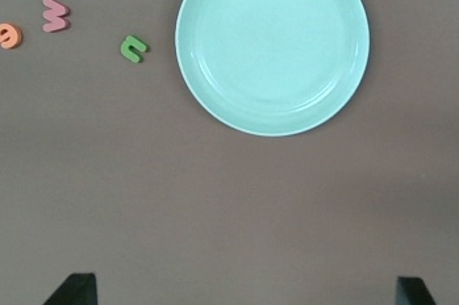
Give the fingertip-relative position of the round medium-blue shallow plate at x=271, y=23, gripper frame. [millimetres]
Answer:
Right: 0 millimeters, up: 100 millimeters, forward: 387 millimeters
